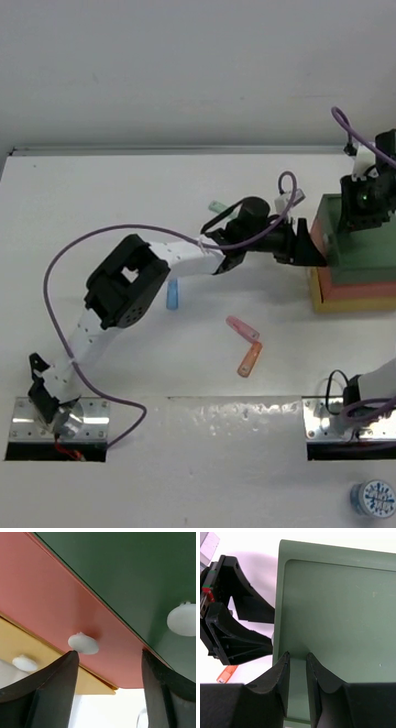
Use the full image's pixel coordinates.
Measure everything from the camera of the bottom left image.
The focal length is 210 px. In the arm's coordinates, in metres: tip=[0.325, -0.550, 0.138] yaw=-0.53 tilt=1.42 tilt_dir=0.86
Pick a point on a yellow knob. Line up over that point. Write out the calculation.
Yellow knob: pixel (24, 662)
Where the gripper would land: (108, 655)
Offset right in the image ≈ -0.022 m
Offset up in the image ≈ 0.006 m, ignoring height (the point only appears below the landing spot because of the viewpoint)
Image right, in the arm's axes = (cos(yaw), sin(yaw)) = (cos(-0.53), sin(-0.53)) = (0.863, -0.506)
Image up, in the arm's axes = (-sin(yaw), cos(yaw)) = (0.506, 0.863)
Move = offset right · image right + offset up · image up = -0.022 · (0.863, -0.506) + 0.006 · (0.506, 0.863) = (-0.016, 0.016) m
Target = tip + move = (0.325, -0.550) + (-0.016, 0.016) = (0.309, -0.534) m
Distance to move = √((-0.016)² + 0.016²) = 0.023 m
Lined up before the move (within 0.02 m)? 0.023 ≥ 0.02, so no
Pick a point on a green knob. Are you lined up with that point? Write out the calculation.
Green knob: pixel (190, 619)
Where the gripper would land: (108, 655)
Offset right in the image ≈ -0.021 m, ignoring height (the point only appears right of the landing spot because of the viewpoint)
Offset up in the image ≈ -0.004 m
Image right, in the arm's axes = (cos(yaw), sin(yaw)) = (cos(-0.53), sin(-0.53)) = (0.863, -0.506)
Image up, in the arm's axes = (-sin(yaw), cos(yaw)) = (0.506, 0.863)
Move = offset right · image right + offset up · image up = -0.021 · (0.863, -0.506) + (-0.004) · (0.506, 0.863) = (-0.020, 0.007) m
Target = tip + move = (0.325, -0.550) + (-0.020, 0.007) = (0.305, -0.543) m
Distance to move = √((-0.020)² + 0.007²) = 0.021 m
Lined up (within 0.02 m)? 0.021 ≥ 0.02, so no
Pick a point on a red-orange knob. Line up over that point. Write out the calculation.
Red-orange knob: pixel (83, 643)
Where the gripper would land: (108, 655)
Offset right in the image ≈ -0.021 m
Offset up in the image ≈ 0.004 m
Image right, in the arm's axes = (cos(yaw), sin(yaw)) = (cos(-0.53), sin(-0.53)) = (0.863, -0.506)
Image up, in the arm's axes = (-sin(yaw), cos(yaw)) = (0.506, 0.863)
Move = offset right · image right + offset up · image up = -0.021 · (0.863, -0.506) + 0.004 · (0.506, 0.863) = (-0.016, 0.014) m
Target = tip + move = (0.325, -0.550) + (-0.016, 0.014) = (0.309, -0.536) m
Distance to move = √((-0.016)² + 0.014²) = 0.021 m
Lined up before the move (within 0.02 m)? 0.021 ≥ 0.02, so no
